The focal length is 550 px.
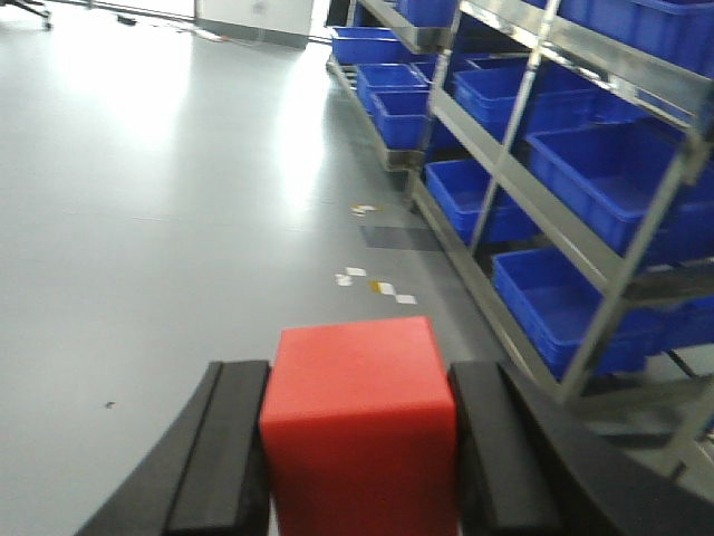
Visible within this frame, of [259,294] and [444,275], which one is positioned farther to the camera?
[444,275]

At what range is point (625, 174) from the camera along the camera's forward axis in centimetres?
161.1

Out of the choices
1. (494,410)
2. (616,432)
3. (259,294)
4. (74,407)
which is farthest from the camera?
(259,294)

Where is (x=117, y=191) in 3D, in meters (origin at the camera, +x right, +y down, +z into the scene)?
(-0.936, -0.223, 2.175)

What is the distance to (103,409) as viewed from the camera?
1.341 m

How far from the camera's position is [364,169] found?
9.185 ft

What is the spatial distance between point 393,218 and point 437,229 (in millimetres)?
297

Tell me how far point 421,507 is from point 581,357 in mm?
1367

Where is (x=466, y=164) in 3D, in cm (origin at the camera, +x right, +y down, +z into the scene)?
(44.3, -34.1, 225.1)

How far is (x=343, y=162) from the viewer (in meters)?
2.817

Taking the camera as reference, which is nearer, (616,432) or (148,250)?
(616,432)

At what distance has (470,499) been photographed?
88 mm

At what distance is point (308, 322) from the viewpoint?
1.728 m

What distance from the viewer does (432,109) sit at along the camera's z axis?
7.409 feet

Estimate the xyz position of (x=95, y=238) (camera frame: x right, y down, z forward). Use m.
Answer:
(-0.889, -0.034, 1.890)

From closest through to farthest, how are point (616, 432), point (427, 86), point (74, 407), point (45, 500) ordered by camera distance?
point (45, 500), point (74, 407), point (616, 432), point (427, 86)

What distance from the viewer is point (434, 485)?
0.098m

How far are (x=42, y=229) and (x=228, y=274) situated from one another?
642mm

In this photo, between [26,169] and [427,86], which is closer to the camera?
[26,169]

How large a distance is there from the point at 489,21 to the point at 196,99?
75.60 inches

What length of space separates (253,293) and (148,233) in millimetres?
481

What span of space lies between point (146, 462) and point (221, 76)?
3.831 m

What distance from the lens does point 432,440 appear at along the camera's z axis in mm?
94
